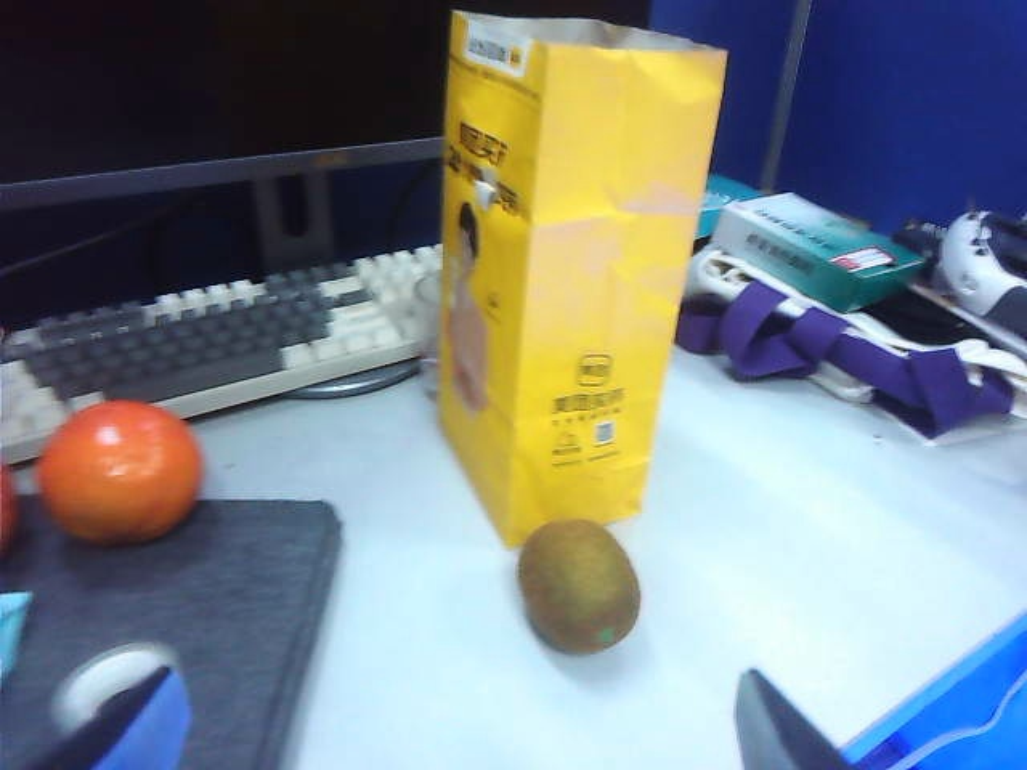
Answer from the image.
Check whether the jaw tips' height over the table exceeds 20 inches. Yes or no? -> No.
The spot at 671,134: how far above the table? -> 9.4 inches.
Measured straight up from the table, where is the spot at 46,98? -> 9.0 inches.
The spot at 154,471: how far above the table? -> 2.8 inches.
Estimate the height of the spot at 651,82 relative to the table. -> 10.3 inches.
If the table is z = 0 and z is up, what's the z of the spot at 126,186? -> 6.7 inches.
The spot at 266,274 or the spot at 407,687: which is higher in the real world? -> The spot at 266,274.
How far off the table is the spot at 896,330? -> 1.9 inches.
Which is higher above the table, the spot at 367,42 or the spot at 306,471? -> The spot at 367,42.
